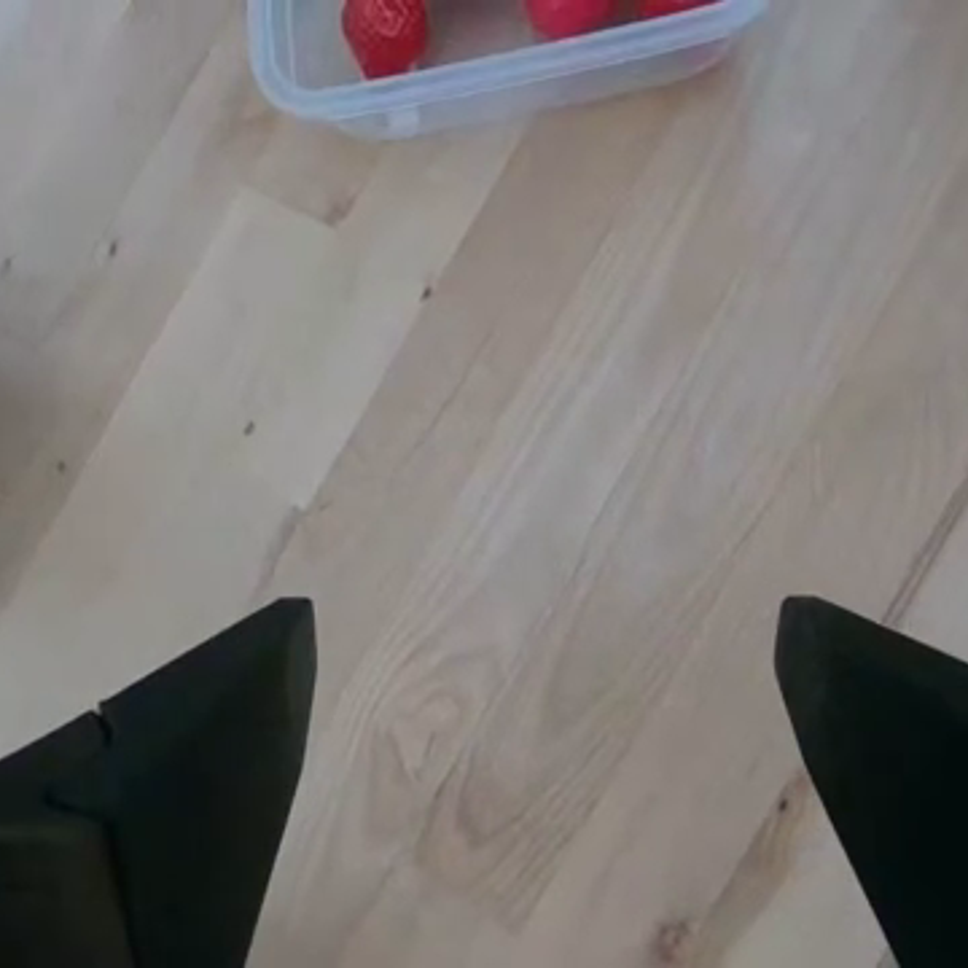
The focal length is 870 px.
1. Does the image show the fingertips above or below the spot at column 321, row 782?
above
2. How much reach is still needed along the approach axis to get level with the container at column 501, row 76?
20.8cm
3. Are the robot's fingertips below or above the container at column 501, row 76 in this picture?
below
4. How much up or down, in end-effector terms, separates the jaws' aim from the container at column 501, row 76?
up by 8.6cm
